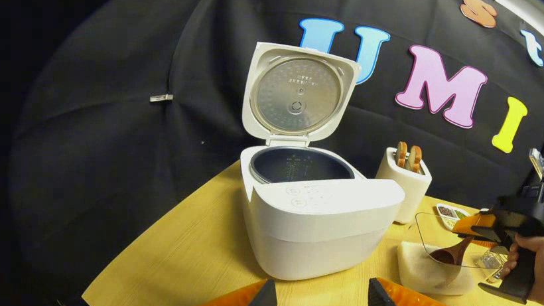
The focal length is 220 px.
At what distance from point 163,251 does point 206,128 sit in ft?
2.07

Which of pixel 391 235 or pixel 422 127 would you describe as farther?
pixel 422 127

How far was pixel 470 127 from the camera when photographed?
0.55 metres

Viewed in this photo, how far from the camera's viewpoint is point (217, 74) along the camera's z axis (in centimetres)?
79.0

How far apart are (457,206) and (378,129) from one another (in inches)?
18.58

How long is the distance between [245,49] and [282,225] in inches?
29.83

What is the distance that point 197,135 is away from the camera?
88.4 cm

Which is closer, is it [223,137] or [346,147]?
[346,147]

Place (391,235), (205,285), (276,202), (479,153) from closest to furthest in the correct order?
(276,202) → (205,285) → (391,235) → (479,153)

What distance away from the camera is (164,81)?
0.77 meters

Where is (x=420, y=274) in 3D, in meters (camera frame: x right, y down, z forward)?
(0.256, 0.240, 0.246)

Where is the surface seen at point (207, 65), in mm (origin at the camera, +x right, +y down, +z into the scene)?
(-280, -414, 785)

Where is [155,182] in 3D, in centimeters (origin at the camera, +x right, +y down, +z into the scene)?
(-52.9, 12.2, 84.3)

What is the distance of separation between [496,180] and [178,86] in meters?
1.48

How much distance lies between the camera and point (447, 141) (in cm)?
60.7

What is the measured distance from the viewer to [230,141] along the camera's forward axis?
0.88m

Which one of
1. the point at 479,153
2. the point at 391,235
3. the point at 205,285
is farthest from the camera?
the point at 479,153

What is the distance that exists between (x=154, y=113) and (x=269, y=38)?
1.797 ft

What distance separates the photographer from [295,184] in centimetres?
26.8

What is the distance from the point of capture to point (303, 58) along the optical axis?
1.323ft

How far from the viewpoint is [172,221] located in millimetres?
418

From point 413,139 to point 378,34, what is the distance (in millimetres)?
474

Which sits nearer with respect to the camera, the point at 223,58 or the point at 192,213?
the point at 192,213
